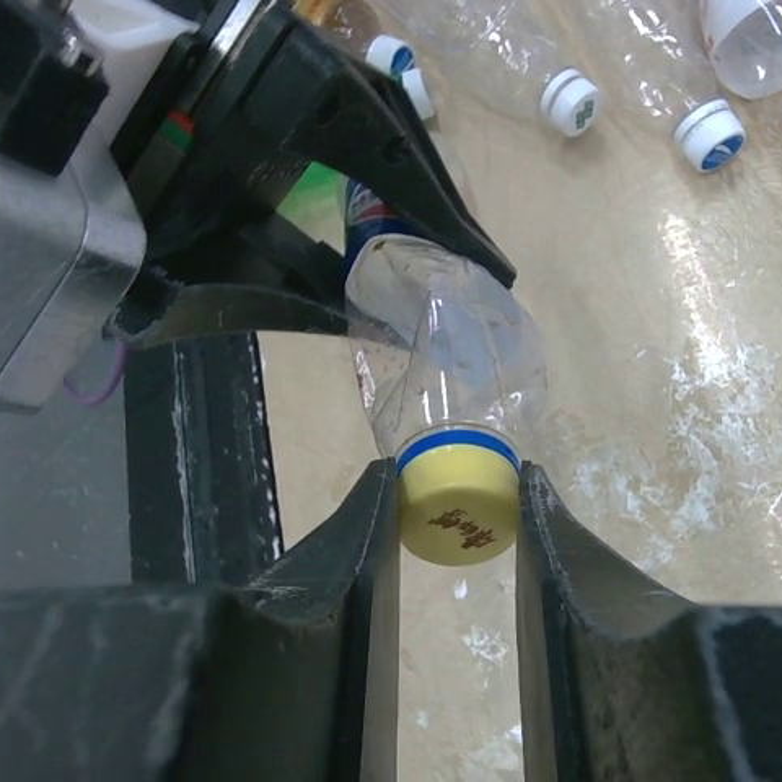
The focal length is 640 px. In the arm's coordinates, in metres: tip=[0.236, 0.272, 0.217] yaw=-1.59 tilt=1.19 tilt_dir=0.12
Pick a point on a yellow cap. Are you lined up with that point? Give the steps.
Yellow cap: at (460, 487)
Spot straight below the gripper: (461, 478)
Gap right in the image ≈ 0.005 m
Gap up in the image ≈ -0.005 m
Image right, in the arm's axes = (cos(yaw), sin(yaw)) = (cos(-1.59), sin(-1.59)) = (-0.019, -1.000)
Image up, in the arm's axes = (-sin(yaw), cos(yaw)) = (1.000, -0.019)
Move = gap right · image right + gap up · image up = 0.005 · (-0.019, -1.000) + (-0.005) · (1.000, -0.019) = (-0.005, -0.005) m
Goal = tip + move = (0.236, 0.272) + (-0.005, -0.005) = (0.231, 0.267) m
Distance to move = √((-0.005)² + (-0.005)²) = 0.007 m
Lined up (within 0.02 m)? 0.007 < 0.02, so yes
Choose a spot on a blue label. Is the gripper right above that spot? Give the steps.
Blue label: at (724, 153)
Spot straight below the gripper: (461, 478)
Gap right in the image ≈ 0.084 m
Gap up in the image ≈ 0.199 m
Image right, in the arm's axes = (cos(yaw), sin(yaw)) = (cos(-1.59), sin(-1.59)) = (-0.019, -1.000)
Image up, in the arm's axes = (-sin(yaw), cos(yaw)) = (1.000, -0.019)
Move = gap right · image right + gap up · image up = 0.084 · (-0.019, -1.000) + 0.199 · (1.000, -0.019) = (0.197, -0.088) m
Goal = tip + move = (0.236, 0.272) + (0.197, -0.088) = (0.433, 0.184) m
Distance to move = √(0.197² + (-0.088)²) = 0.216 m
Lined up (within 0.02 m)? 0.216 ≥ 0.02, so no
